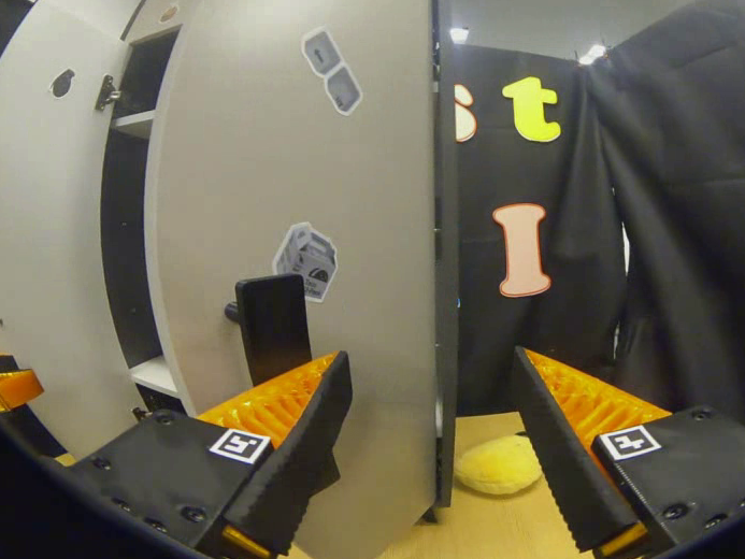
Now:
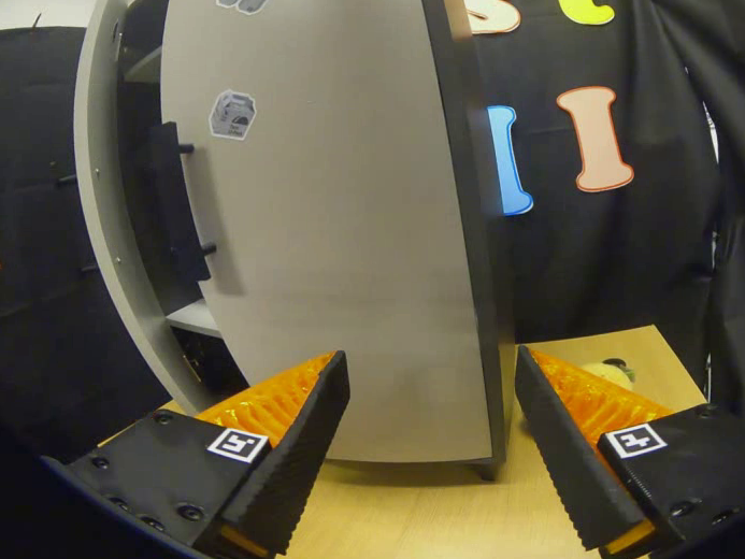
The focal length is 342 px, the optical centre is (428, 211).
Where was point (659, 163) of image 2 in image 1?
[574, 276]
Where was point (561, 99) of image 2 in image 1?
[497, 213]
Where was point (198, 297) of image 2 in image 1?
[158, 353]
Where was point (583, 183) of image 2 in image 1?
[505, 289]
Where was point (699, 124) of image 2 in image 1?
[615, 243]
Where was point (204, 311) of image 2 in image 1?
[163, 369]
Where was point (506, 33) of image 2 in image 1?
[461, 142]
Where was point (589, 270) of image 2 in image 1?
[500, 363]
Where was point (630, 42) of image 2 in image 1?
[568, 161]
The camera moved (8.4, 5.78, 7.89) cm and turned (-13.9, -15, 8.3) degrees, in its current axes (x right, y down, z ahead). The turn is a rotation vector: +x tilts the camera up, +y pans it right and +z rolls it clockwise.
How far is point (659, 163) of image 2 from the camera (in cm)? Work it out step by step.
Same point in image 1: (574, 276)
Lens distortion: too large to triangulate
Depth ~ 77.1 cm
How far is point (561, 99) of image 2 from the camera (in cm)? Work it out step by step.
Same point in image 1: (497, 213)
Lens distortion: too large to triangulate
Depth ~ 81.1 cm
